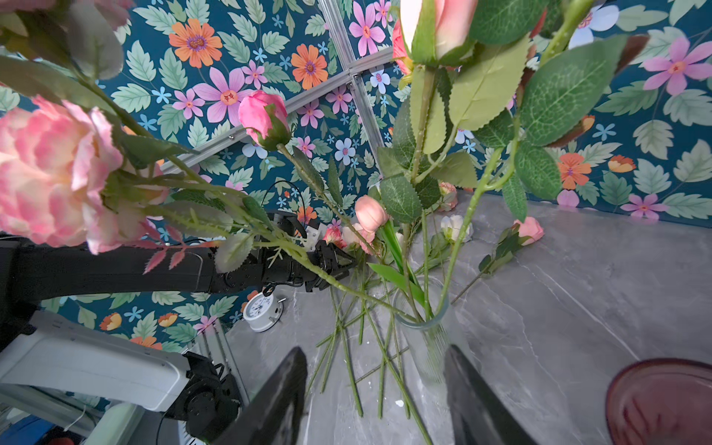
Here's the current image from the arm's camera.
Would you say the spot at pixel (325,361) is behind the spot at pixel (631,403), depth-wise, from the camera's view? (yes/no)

yes

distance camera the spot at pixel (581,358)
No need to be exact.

14 inches

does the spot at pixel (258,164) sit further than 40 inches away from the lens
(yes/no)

no

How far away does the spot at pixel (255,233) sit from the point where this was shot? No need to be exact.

7 inches

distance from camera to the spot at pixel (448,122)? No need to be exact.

6 inches

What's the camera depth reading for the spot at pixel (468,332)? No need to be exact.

17 inches

